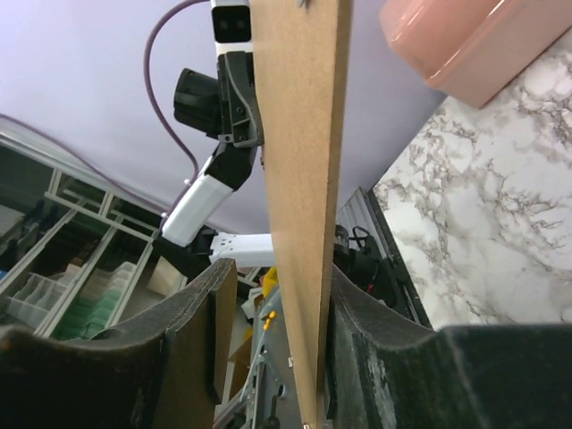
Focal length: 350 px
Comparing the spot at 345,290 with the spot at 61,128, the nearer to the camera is the spot at 345,290.
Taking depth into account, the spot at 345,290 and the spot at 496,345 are 68 mm apart.
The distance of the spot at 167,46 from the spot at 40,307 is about 1997 mm.
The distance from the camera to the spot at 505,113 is 566 mm.
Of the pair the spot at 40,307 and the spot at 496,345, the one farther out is the spot at 40,307.
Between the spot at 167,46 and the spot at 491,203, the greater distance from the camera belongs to the spot at 167,46.
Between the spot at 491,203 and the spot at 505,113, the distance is 167 mm.
